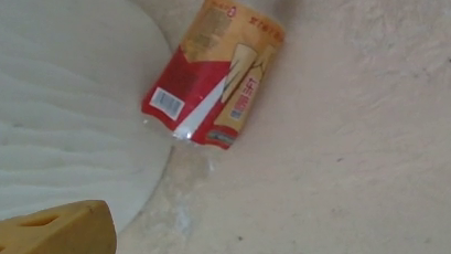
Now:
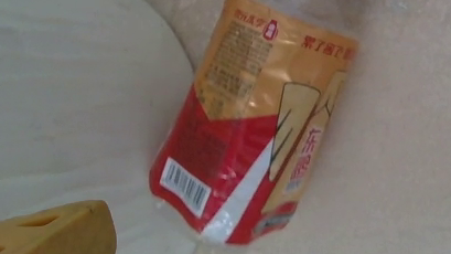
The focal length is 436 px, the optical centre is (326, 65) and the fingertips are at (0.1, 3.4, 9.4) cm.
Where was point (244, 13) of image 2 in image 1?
[217, 3]
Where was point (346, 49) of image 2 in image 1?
[276, 32]
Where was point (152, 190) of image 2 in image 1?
[143, 111]
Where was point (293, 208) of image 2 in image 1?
[234, 135]
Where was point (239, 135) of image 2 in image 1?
[206, 71]
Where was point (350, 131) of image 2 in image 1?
[276, 94]
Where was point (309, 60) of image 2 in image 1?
[252, 31]
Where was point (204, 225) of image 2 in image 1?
[177, 126]
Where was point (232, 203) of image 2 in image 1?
[196, 113]
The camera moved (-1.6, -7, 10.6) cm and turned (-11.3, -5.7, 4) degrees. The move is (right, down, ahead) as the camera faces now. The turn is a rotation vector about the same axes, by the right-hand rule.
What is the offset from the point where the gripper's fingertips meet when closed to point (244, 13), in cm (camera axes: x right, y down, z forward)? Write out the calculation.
Same point in image 1: (217, 3)
Lens distortion: small
Without the rotation = (217, 3) rotated by (11.3, 5.7, -4) degrees = (251, -80)
Disparity in y = -80 - 13 = -93 px
Pixels from centre = -80 - 65 = -145 px
Depth = (focal length * move down - pixels from centre * move ahead) / disparity = (436 * (-7) - (-145) * 10.6) / (-93) = (-3052 - (-1537)) / (-93) = -1515 / (-93) = 16.3 cm
Right of the camera = (x - centre x) * depth / focal length = (244 - 326) * 16.3 / 436 = -3.1 cm
Down from the camera = (y - centre y) * depth / focal length = (13 - 65) * 16.3 / 436 = -1.9 cm
Offset = (right, down, depth) - fingertips = (-3.1, -1.9, 16.3) - (0.1, 3.4, 9.4) = (-3.2, -5.3, 6.9) cm
Would the fingertips close on that exact spot? no
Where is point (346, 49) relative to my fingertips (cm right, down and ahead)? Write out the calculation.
Same point in image 1: (276, 32)
Lens distortion: small
Without the rotation = (276, 32) rotated by (11.3, 5.7, -4) degrees = (313, -54)
Disparity in y = -54 - 49 = -103 px
Pixels from centre = -54 - 65 = -119 px
Depth = (focal length * move down - pixels from centre * move ahead) / disparity = (436 * (-7) - (-119) * 10.6) / (-103) = (-3052 - (-1261.4)) / (-103) = -1790.6 / (-103) = 17.4 cm
Right of the camera = (x - centre x) * depth / focal length = (346 - 326) * 17.4 / 436 = 0.8 cm
Down from the camera = (y - centre y) * depth / focal length = (49 - 65) * 17.4 / 436 = -0.6 cm
Offset = (right, down, depth) - fingertips = (0.8, -0.6, 17.4) - (0.1, 3.4, 9.4) = (0.7, -4.0, 8.0) cm
Would the fingertips close on that exact spot? no
